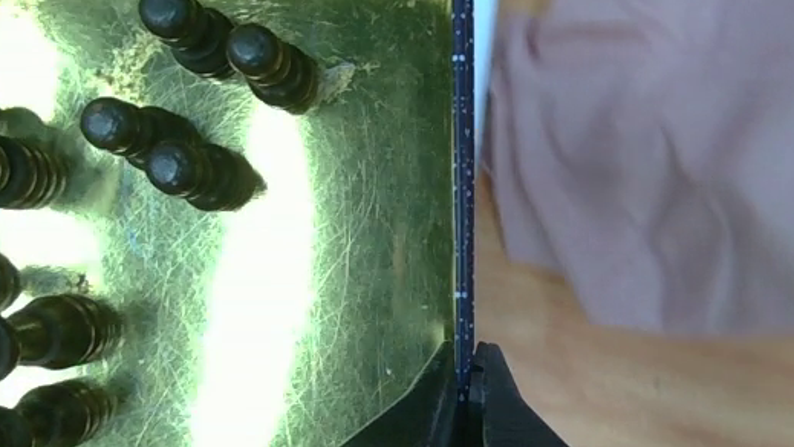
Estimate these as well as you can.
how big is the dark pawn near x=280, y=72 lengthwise It comes to about 1.0 inches.
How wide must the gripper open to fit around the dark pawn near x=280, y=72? That'd be about 0.6 inches.
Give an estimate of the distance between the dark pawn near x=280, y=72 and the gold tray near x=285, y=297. About 2.3 inches.
